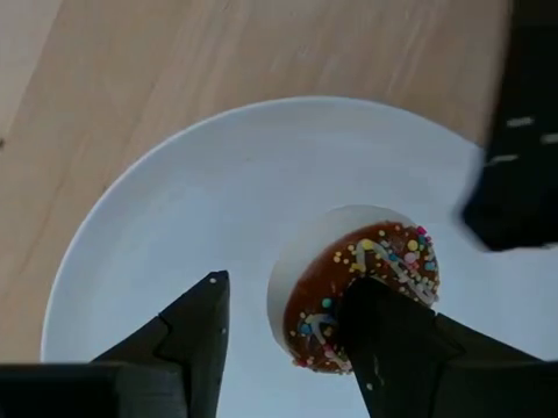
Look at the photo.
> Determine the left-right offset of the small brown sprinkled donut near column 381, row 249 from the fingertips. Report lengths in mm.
right 26 mm
